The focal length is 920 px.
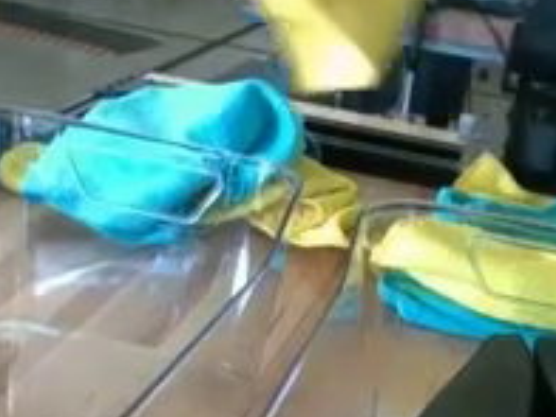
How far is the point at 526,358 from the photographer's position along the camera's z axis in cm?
9.2

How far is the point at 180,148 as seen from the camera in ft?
1.94

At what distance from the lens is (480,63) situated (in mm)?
1646

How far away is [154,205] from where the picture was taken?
57.4 centimetres

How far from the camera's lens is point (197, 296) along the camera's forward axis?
0.53 meters

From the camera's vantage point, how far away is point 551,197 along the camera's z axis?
0.71m

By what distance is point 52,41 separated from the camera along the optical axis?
3988 mm

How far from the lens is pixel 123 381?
441 millimetres

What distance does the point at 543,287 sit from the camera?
1.590 feet
